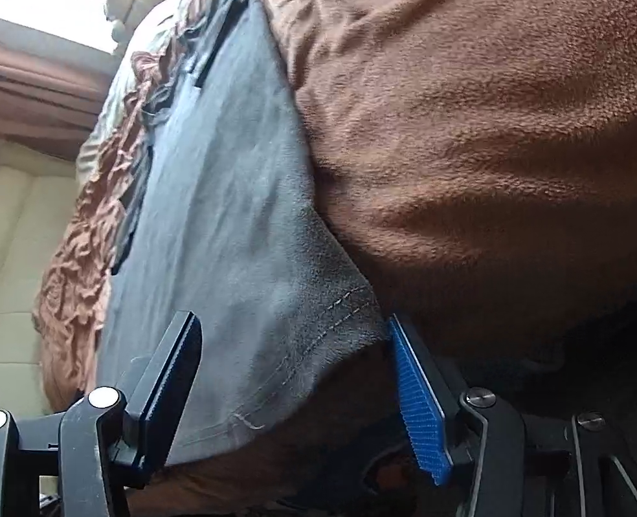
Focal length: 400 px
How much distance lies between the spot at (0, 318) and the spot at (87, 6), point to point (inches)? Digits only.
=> 70.9
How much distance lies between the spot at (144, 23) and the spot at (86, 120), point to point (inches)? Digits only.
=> 27.9
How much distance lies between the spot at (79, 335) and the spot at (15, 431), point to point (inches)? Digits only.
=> 43.2
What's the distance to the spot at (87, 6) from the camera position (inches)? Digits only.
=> 68.3
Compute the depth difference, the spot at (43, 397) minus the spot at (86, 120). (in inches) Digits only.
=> -26.1
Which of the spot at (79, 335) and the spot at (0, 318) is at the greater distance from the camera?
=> spot at (0, 318)
